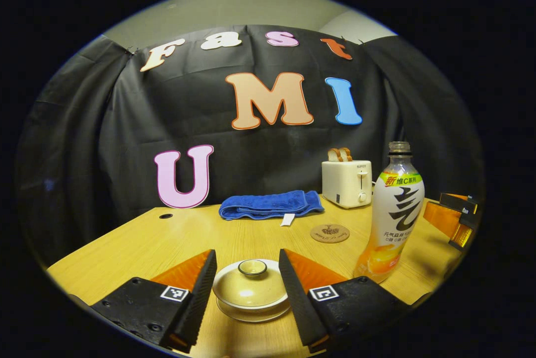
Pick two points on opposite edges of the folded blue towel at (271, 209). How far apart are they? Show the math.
Actual span ≈ 33.4 cm
Opposite edges: (219, 214), (322, 205)
Span in the image = √((322 − 219)² + (214 − 205)²) = 103 px
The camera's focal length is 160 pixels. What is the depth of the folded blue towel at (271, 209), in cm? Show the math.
Distance = focal length × actual span / span in the image = 160 × 33.4 / 103 = 51.9 cm
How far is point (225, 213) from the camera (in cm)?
50.1
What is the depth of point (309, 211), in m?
0.44
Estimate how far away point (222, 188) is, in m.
0.71
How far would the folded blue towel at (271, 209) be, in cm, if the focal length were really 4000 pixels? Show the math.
Distance = focal length × actual span / span in the image = 4000 × 33.4 / 103 = 1297.1 cm
